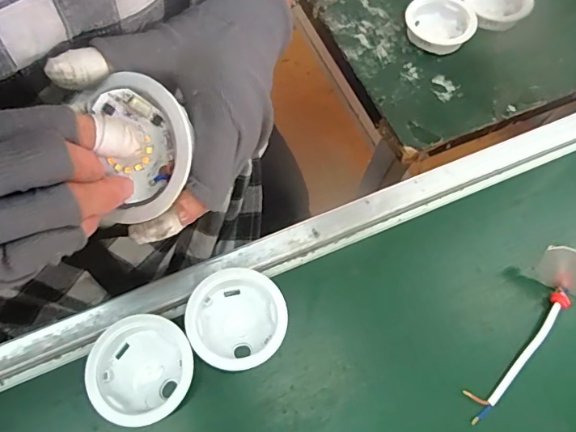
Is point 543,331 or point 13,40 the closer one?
point 13,40

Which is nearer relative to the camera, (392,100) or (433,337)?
(433,337)

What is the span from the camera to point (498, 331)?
0.369 metres

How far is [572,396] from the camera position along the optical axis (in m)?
0.354

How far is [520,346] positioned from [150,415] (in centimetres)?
27.8

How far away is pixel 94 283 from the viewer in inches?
15.08

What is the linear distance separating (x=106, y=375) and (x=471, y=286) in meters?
0.291

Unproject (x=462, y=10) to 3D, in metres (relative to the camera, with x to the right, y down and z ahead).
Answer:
(0.188, -0.223, 0.511)

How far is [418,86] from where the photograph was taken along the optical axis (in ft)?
1.616

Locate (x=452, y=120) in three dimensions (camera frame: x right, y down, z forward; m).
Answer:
(0.167, -0.097, 0.478)

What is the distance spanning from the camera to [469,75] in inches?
19.79

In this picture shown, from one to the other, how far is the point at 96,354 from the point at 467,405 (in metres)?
0.268

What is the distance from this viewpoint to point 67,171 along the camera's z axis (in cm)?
16.3

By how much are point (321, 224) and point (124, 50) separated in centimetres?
21.3

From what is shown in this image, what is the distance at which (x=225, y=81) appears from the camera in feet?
0.749

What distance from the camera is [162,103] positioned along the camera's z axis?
21.2 cm

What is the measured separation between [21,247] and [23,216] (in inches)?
0.59

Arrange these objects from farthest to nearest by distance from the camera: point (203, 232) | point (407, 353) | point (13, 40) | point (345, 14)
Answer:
point (345, 14) → point (203, 232) → point (407, 353) → point (13, 40)

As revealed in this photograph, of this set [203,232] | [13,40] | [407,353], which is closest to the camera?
[13,40]

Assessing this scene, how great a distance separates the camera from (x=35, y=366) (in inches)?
12.93

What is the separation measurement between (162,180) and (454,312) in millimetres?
259

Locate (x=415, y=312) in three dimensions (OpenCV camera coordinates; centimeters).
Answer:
(10.1, 7.7, 37.2)

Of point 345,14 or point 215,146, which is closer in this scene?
point 215,146
